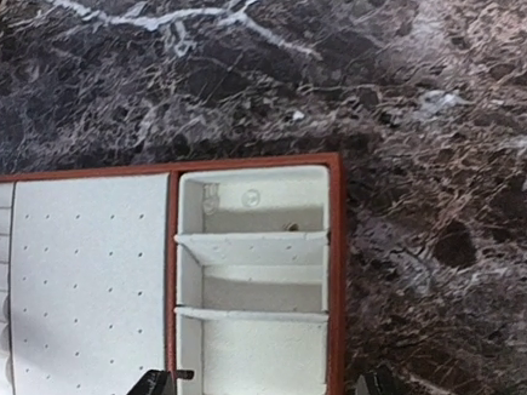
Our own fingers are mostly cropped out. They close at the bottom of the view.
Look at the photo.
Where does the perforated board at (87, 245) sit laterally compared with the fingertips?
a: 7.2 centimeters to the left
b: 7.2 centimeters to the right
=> a
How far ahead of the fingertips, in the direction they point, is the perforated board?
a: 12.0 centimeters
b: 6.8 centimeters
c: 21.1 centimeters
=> b
